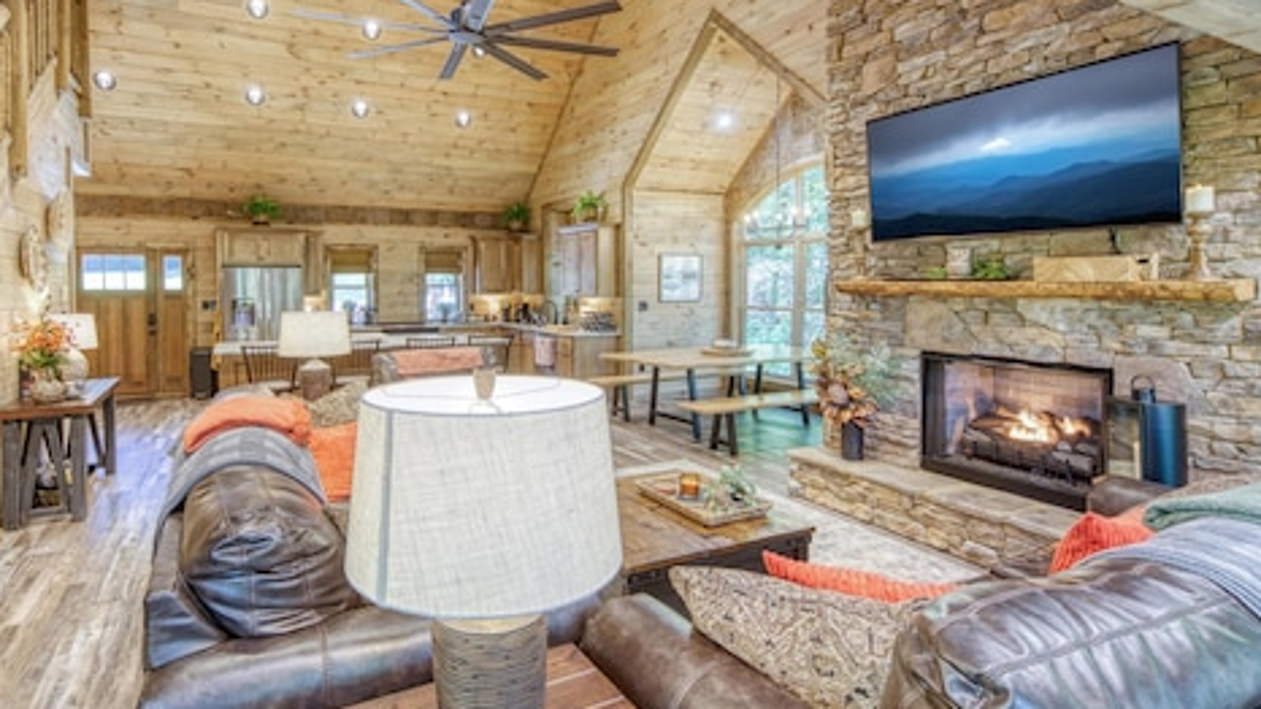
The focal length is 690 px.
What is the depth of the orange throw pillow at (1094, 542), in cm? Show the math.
Opposite edges: (1049, 569), (1151, 530)
Actual span ≈ 26.2 cm
Span in pixels = √((1151 - 1049)² + (569 - 530)²) = 109 px
Depth = focal length × actual span / span in pixels = 690 × 26.2 / 109 = 165.9 cm
